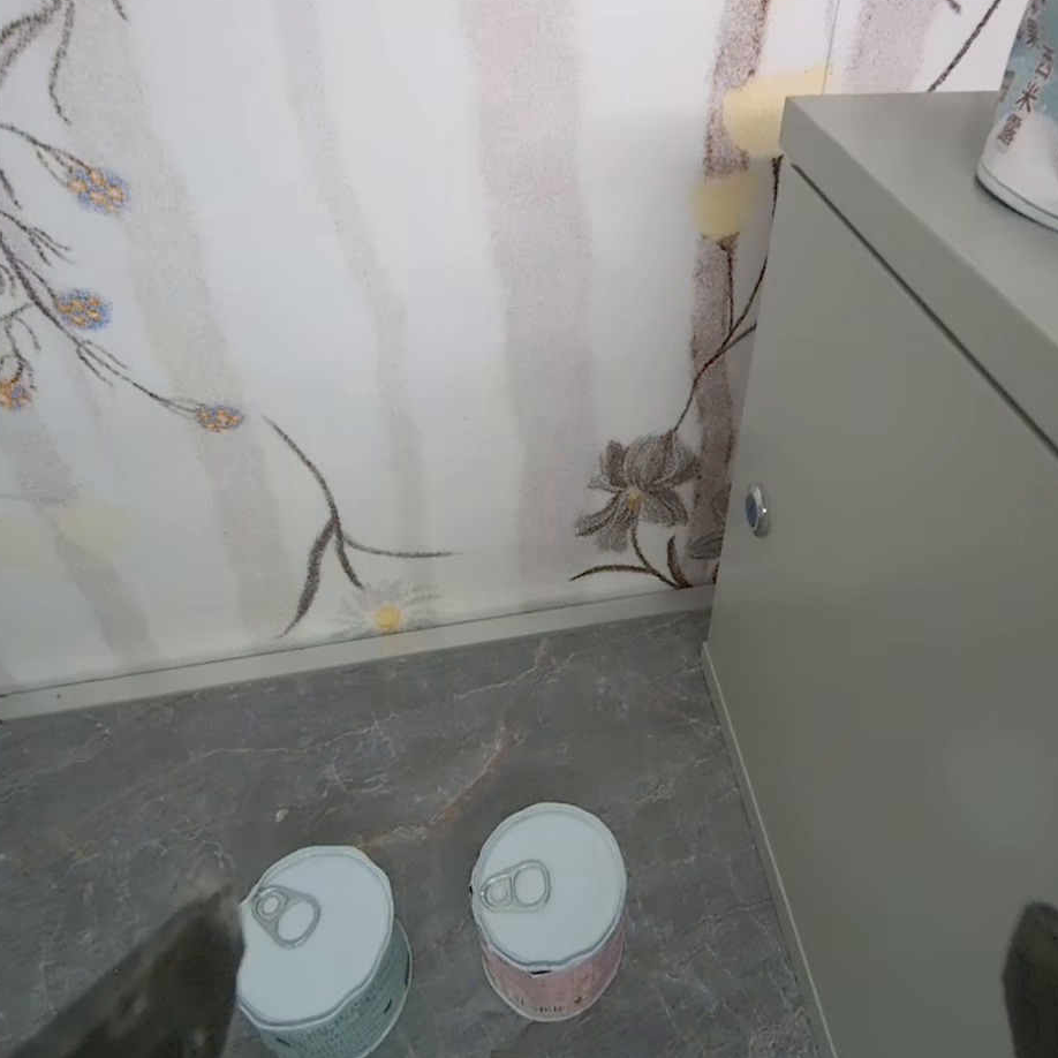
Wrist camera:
Prompt: What's the pink can seen at x=550, y=861's width?
Response: 71 mm

Prompt: I'd like the distance from the camera to the pink can seen at x=550, y=861.
Response: 381 mm

